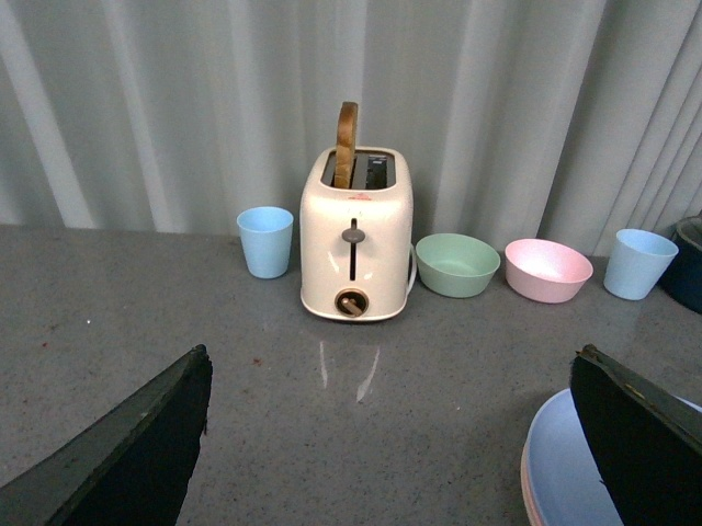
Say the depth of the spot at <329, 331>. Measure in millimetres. 551 mm
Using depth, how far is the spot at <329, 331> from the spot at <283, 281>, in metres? 0.132 m
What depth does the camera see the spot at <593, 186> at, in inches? 26.2 in
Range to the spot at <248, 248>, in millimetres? 617 mm
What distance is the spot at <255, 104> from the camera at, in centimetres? 61.9 cm
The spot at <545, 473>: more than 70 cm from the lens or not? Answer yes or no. no
